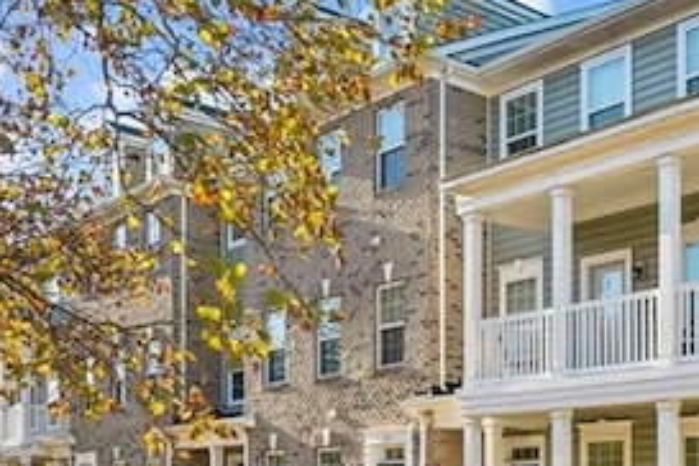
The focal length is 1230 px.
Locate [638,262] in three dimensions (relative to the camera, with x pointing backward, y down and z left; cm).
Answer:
(-1838, 45, -442)

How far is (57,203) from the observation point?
26.7 ft

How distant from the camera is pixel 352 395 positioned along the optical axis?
23.1 meters

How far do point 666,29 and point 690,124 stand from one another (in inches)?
148

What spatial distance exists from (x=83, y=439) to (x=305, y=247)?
1114 inches

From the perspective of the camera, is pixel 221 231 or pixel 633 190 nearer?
pixel 633 190

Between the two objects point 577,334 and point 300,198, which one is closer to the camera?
point 300,198

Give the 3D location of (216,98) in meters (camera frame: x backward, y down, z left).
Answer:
(-6.64, -0.70, 0.69)

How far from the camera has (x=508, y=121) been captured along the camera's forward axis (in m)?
21.2

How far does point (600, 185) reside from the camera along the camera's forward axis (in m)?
17.0

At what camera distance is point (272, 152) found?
6.61 meters

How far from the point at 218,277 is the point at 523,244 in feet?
50.5

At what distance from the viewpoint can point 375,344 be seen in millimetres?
22635

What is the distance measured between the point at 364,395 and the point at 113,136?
15817 mm

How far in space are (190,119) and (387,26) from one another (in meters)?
1.58

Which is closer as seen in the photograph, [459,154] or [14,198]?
[14,198]

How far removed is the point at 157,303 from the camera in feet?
98.5

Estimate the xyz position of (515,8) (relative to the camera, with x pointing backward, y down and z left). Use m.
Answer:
(-25.98, -4.77, -3.54)

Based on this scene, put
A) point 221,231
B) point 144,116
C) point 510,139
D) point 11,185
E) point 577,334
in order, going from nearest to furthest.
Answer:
point 144,116 → point 11,185 → point 577,334 → point 510,139 → point 221,231

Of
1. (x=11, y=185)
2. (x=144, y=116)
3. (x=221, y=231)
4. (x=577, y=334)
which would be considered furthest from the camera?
(x=221, y=231)

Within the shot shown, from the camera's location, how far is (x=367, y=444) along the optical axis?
73.4ft

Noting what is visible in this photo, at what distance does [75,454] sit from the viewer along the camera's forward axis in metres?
34.7

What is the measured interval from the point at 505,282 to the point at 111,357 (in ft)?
48.9
